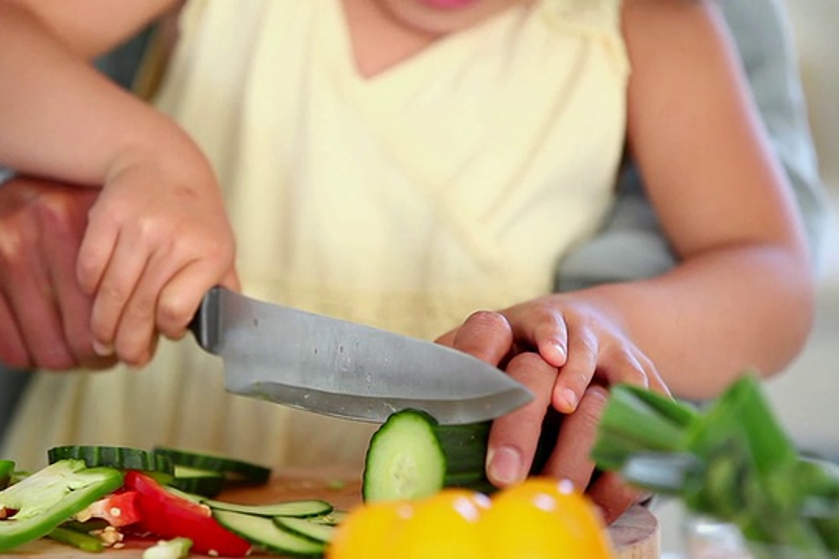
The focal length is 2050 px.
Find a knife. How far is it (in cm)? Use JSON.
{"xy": [345, 365], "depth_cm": 107.2}
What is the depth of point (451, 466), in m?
0.967
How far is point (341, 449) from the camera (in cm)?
136.0
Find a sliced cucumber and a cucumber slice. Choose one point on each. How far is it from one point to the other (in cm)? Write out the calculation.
Sliced cucumber: at (424, 457), depth ≈ 96.0 cm
Cucumber slice: at (275, 508), depth ≈ 102.0 cm
Gap in the image plane ≈ 7.8 cm
Depth gap = 102.0 - 96.0 = 6.0 cm
Total distance = sqrt(gap in the image plane^2 + depth gap^2) = sqrt(7.8^2 + 6.0^2) = 9.8 cm
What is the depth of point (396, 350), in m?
1.036
